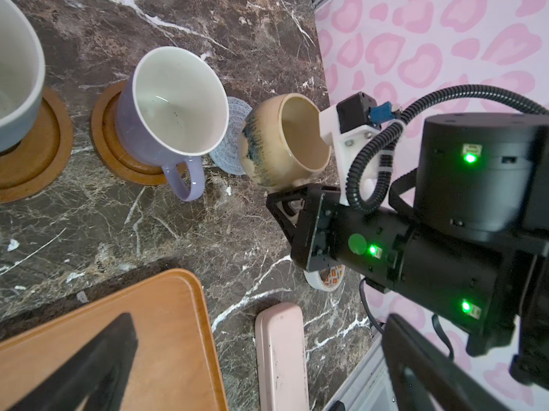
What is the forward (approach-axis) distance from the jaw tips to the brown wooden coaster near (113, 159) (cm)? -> The brown wooden coaster near (113, 159): 18 centimetres.
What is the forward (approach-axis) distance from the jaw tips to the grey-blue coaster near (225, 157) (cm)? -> The grey-blue coaster near (225, 157): 26 centimetres.
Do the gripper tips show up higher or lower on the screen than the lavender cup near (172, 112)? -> The gripper tips are lower in the picture.
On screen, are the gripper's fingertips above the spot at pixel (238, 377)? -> Yes.
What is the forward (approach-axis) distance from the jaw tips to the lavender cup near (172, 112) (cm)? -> The lavender cup near (172, 112): 24 centimetres.
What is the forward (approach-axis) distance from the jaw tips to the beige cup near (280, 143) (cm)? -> The beige cup near (280, 143): 18 centimetres.
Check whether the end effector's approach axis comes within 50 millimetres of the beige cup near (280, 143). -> Yes
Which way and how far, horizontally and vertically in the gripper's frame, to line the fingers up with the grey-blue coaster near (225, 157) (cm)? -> It's 4 centimetres to the left and 4 centimetres down.
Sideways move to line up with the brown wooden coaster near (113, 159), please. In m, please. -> Best guess: 0.14 metres to the left.
